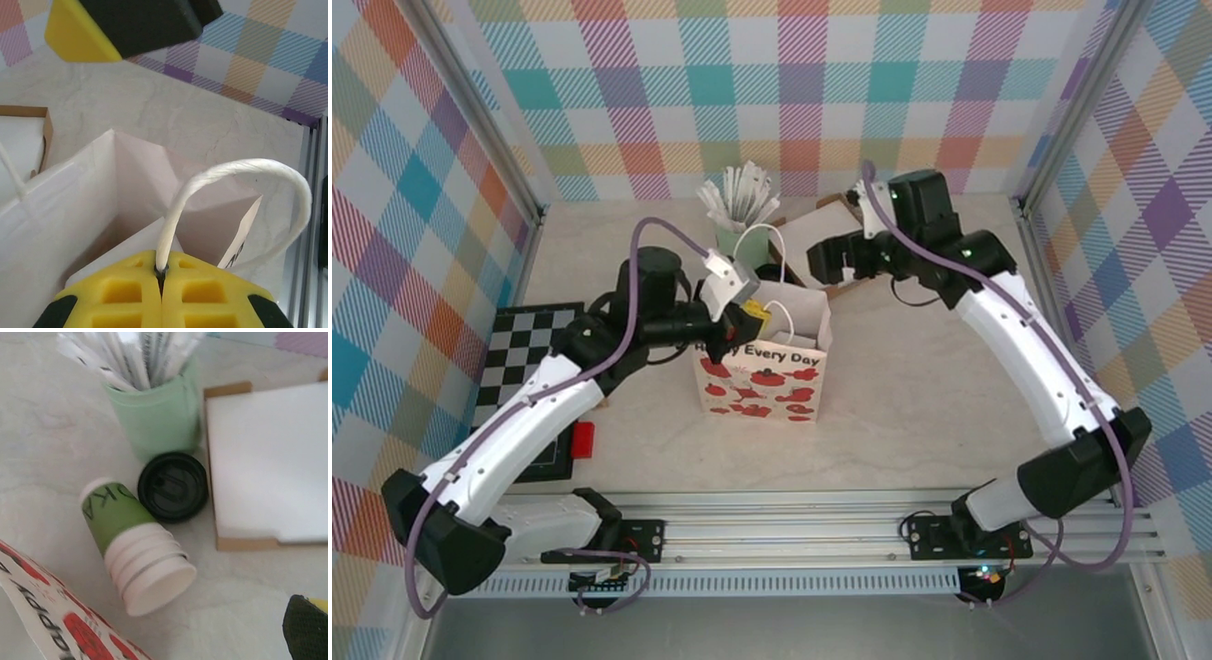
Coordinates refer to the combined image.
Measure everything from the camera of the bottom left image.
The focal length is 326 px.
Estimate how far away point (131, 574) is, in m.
0.327
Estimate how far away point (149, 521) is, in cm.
36.3
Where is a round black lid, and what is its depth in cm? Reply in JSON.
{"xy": [173, 486], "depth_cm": 42.4}
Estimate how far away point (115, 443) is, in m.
0.503
